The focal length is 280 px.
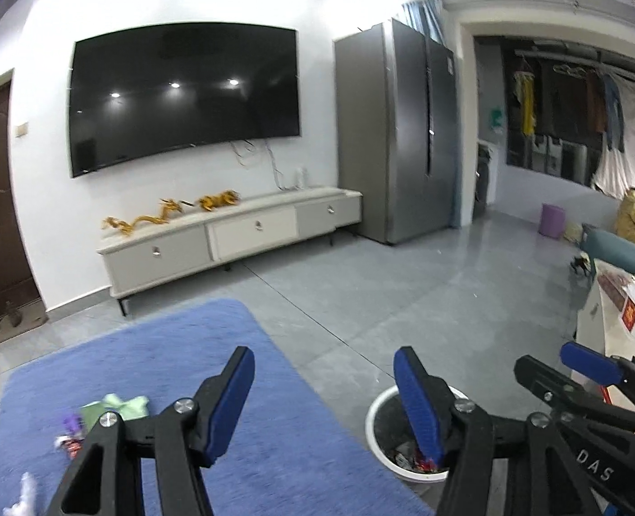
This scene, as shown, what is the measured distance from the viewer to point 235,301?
50.7 centimetres

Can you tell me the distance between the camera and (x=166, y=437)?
0.197 ft

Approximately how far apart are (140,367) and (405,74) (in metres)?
2.11

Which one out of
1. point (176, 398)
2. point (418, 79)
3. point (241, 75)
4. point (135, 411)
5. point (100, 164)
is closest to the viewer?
point (135, 411)

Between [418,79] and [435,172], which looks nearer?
[418,79]

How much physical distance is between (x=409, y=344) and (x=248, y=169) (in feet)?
4.89

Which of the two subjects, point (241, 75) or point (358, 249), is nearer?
point (241, 75)

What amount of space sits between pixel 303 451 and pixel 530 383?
0.22m

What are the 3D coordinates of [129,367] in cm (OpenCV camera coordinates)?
(-29.7, 16.4, 33.3)

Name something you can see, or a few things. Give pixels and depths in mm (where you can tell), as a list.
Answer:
- TV cabinet [229,245]: 1588 mm
- white crumpled tissue [23,511]
- green wrapper [119,406]: 231 mm

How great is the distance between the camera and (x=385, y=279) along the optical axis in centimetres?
156.2

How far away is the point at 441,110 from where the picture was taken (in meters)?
1.90

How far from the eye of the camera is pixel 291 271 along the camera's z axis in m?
1.70

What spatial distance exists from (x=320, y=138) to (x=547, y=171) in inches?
117.61

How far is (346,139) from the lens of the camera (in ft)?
6.79

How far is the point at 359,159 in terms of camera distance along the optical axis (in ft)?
6.63

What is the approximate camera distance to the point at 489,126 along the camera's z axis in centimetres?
295.2

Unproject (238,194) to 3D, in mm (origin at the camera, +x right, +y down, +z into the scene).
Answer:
(-538, -438, 1809)
